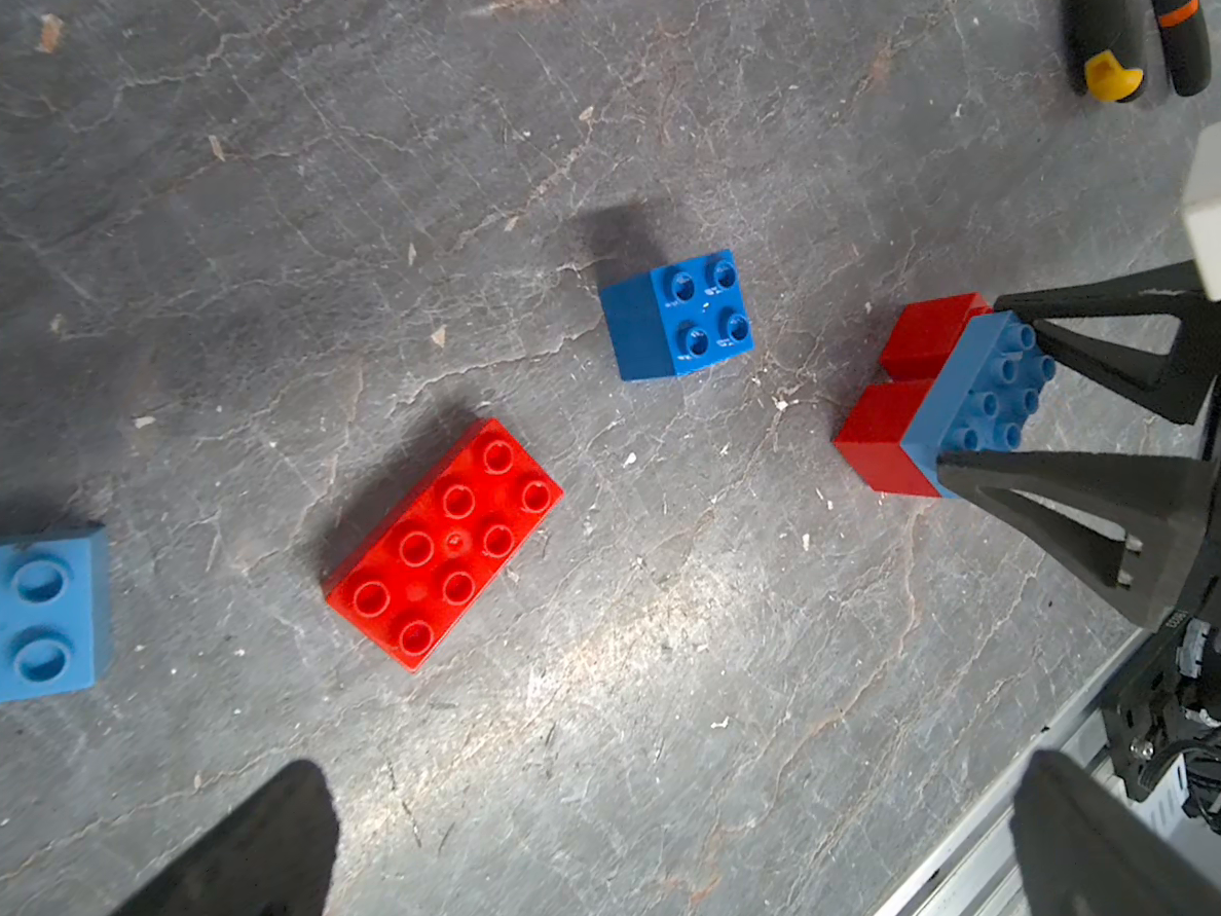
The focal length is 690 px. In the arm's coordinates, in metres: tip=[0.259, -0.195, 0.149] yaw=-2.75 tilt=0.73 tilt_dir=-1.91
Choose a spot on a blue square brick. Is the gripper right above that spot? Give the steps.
Blue square brick: pixel (679, 314)
Where the gripper would land: (455, 622)
Error right in the image ≈ 0.063 m
Error up in the image ≈ 0.085 m
Image right, in the arm's axes = (cos(yaw), sin(yaw)) = (cos(-2.75), sin(-2.75)) = (-0.924, -0.382)
Image up, in the arm's axes = (-sin(yaw), cos(yaw)) = (0.382, -0.924)
Move = error right × image right + error up × image up = 0.063 × (-0.924, -0.382) + 0.085 × (0.382, -0.924) = (-0.026, -0.103) m
Target = tip + move = (0.259, -0.195) + (-0.026, -0.103) = (0.233, -0.298) m
Distance to move = √((-0.026)² + (-0.103)²) = 0.106 m
Lined up (within 0.02 m)? 0.106 ≥ 0.02, so no
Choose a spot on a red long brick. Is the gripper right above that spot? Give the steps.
Red long brick: pixel (446, 543)
Where the gripper would land: (455, 622)
Error right in the image ≈ -0.002 m
Error up in the image ≈ 0.021 m
Image right, in the arm's axes = (cos(yaw), sin(yaw)) = (cos(-2.75), sin(-2.75)) = (-0.924, -0.382)
Image up, in the arm's axes = (-sin(yaw), cos(yaw)) = (0.382, -0.924)
Move = error right × image right + error up × image up = -0.002 × (-0.924, -0.382) + 0.021 × (0.382, -0.924) = (0.010, -0.019) m
Target = tip + move = (0.259, -0.195) + (0.010, -0.019) = (0.269, -0.214) m
Distance to move = √(0.010² + (-0.019)²) = 0.021 m
Lined up (within 0.02 m)? 0.021 ≥ 0.02, so no
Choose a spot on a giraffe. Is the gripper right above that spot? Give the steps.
Giraffe: pixel (882, 442)
Where the gripper would land: (455, 622)
Error right in the image ≈ 0.164 m
Error up in the image ≈ 0.048 m
Image right, in the arm's axes = (cos(yaw), sin(yaw)) = (cos(-2.75), sin(-2.75)) = (-0.924, -0.382)
Image up, in the arm's axes = (-sin(yaw), cos(yaw)) = (0.382, -0.924)
Move = error right × image right + error up × image up = 0.164 × (-0.924, -0.382) + 0.048 × (0.382, -0.924) = (-0.133, -0.107) m
Target = tip + move = (0.259, -0.195) + (-0.133, -0.107) = (0.126, -0.302) m
Distance to move = √((-0.133)² + (-0.107)²) = 0.171 m
Lined up (within 0.02 m)? 0.171 ≥ 0.02, so no
